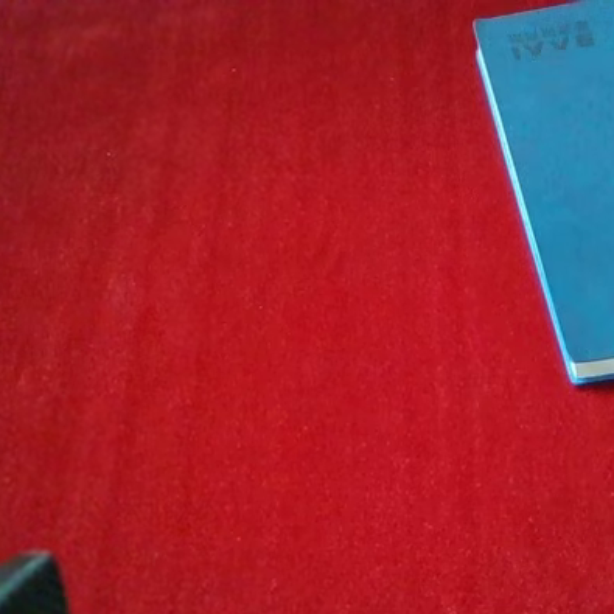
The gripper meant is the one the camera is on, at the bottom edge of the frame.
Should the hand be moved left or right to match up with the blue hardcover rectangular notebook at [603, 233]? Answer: right
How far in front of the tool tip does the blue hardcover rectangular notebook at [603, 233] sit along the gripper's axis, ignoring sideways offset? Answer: about 29.5 centimetres
